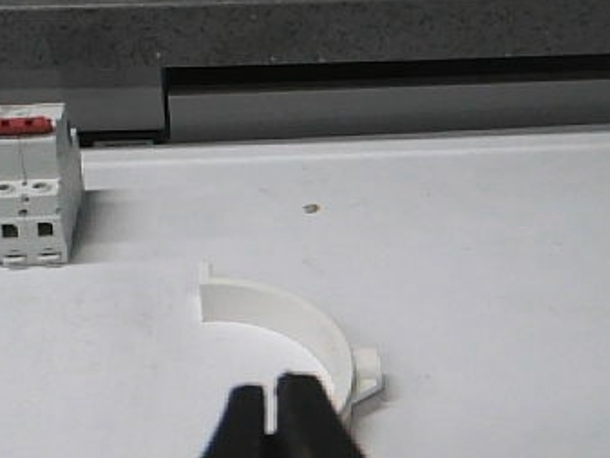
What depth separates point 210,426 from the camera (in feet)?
1.191

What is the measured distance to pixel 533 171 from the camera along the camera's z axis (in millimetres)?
554

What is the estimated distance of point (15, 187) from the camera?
1.454 ft

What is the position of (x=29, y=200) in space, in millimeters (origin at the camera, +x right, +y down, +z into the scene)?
(-137, -14, 439)

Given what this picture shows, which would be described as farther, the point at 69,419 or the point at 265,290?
the point at 265,290

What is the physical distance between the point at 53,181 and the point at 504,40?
28.3 centimetres

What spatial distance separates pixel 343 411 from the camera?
35.0 centimetres

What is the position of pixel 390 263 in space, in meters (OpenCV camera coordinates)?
(0.044, 0.018, 0.465)

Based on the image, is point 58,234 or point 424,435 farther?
point 58,234

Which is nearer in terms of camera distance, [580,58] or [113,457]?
[113,457]

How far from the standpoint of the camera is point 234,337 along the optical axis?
411mm

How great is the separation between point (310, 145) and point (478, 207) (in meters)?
0.124

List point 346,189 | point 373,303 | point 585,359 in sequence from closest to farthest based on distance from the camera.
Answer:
point 585,359
point 373,303
point 346,189

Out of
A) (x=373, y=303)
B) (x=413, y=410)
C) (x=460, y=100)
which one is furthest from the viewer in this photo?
(x=460, y=100)

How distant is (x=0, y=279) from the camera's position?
451 millimetres

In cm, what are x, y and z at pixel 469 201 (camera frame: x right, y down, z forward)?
(9.5, -1.6, 52.1)

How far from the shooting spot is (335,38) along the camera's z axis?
539 mm

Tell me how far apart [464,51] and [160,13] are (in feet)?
0.611

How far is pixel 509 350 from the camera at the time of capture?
1.333 ft

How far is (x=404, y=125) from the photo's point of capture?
23.41 inches

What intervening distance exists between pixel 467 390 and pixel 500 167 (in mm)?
213

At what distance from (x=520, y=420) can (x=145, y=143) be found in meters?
0.320

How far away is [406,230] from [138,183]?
16.6cm
